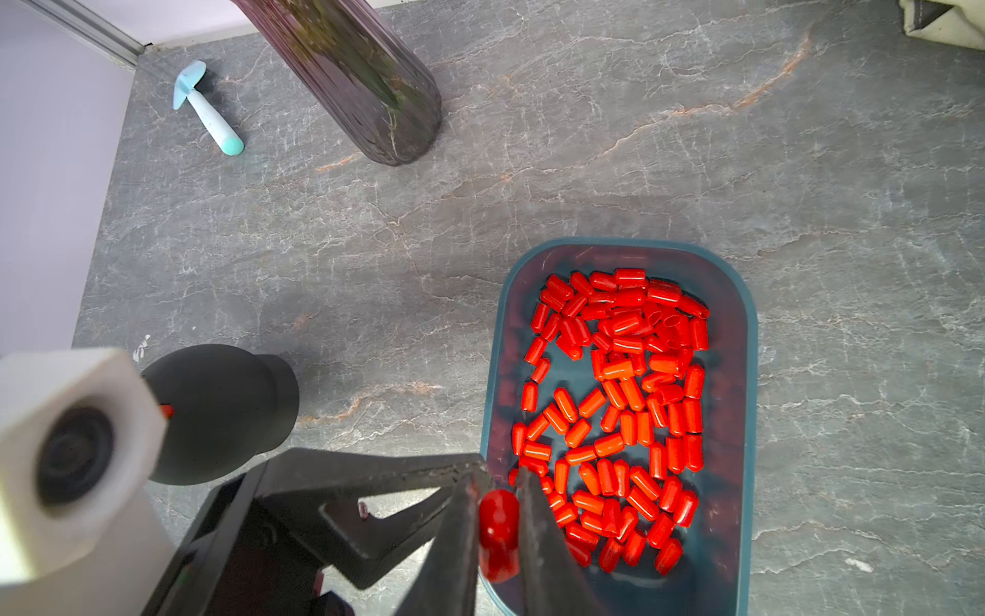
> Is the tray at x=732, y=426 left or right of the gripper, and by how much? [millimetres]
151 millimetres to the right.
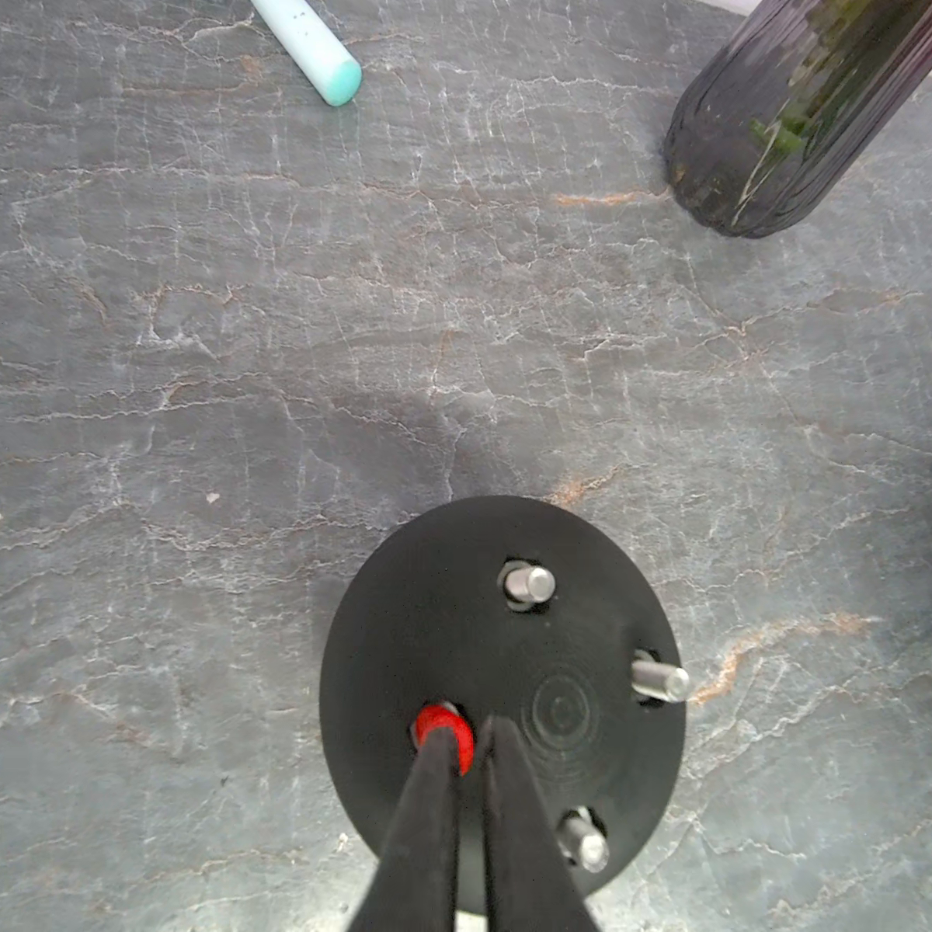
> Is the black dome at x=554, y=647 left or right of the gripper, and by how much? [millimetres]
24 millimetres to the right.
